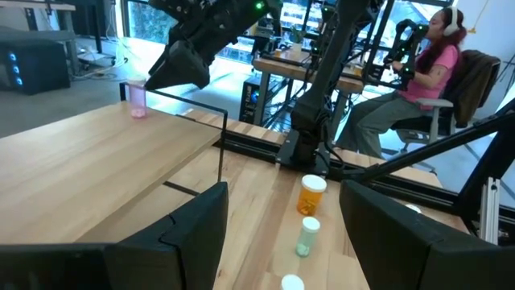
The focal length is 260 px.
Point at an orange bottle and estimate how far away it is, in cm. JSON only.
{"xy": [314, 182], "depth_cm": 47.6}
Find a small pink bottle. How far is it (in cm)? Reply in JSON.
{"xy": [137, 80], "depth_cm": 38.8}
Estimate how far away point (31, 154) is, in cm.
28.5
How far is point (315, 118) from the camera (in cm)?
55.8
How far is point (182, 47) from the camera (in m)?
0.295
